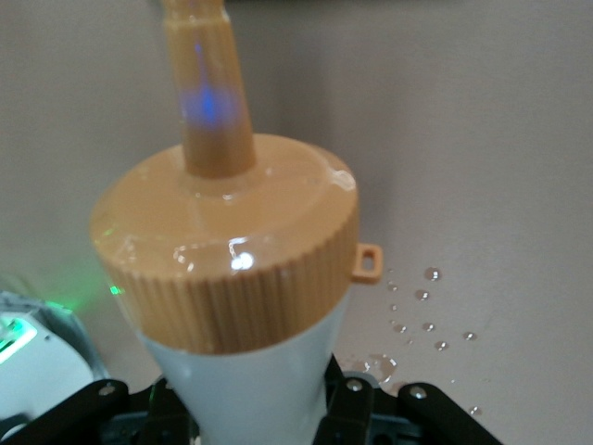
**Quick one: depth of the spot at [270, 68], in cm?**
23.3 centimeters

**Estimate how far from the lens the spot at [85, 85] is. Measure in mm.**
282 millimeters

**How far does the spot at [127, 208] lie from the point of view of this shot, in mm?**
208 millimeters

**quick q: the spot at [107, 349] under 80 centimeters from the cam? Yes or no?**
yes

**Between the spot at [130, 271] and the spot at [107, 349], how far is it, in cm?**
41.9 centimeters

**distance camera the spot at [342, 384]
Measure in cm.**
11.7 centimeters

